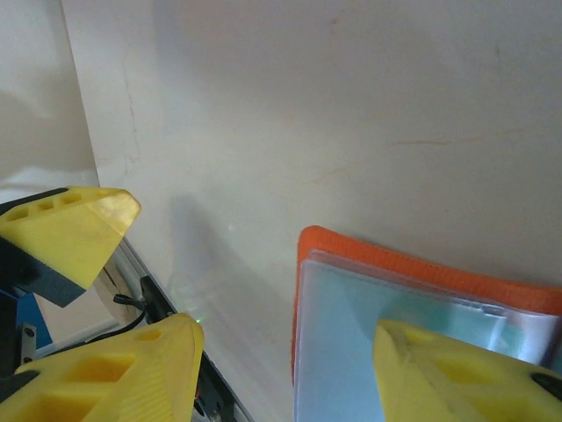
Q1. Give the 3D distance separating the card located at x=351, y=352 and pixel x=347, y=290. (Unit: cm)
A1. 2.6 cm

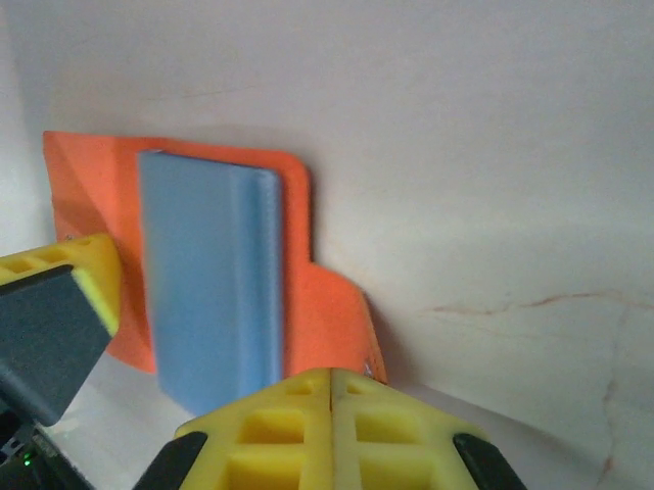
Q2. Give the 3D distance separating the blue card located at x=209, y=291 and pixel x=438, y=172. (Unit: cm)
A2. 8.0 cm

